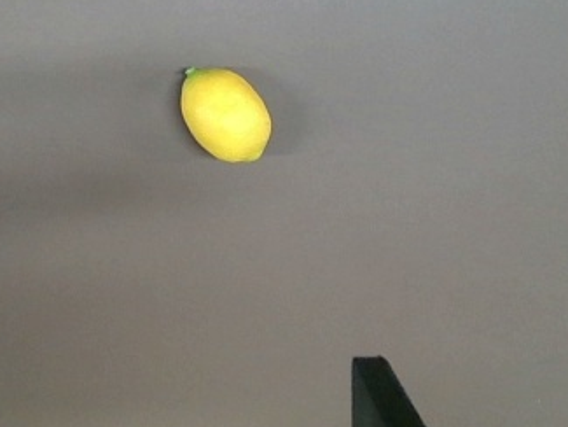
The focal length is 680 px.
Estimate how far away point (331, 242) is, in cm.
61.7
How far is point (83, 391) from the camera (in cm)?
65.7
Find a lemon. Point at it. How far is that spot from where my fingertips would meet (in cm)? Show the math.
Where the fingertips would meet: pixel (155, 368), depth ≈ 16.4 cm
Lemon: pixel (224, 111), depth ≈ 53.0 cm
Ahead = object depth − fingertip depth = 53.0 − 16.4 = 36.6 cm
Right of the fingertips ≈ 3.0 cm
Down from the fingertips ≈ -6.8 cm
Straight-line distance = √(ahead² + right² + down²) = √(36.6² + 3.0² + (-6.8)²) = 37.3 cm
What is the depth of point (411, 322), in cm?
63.2
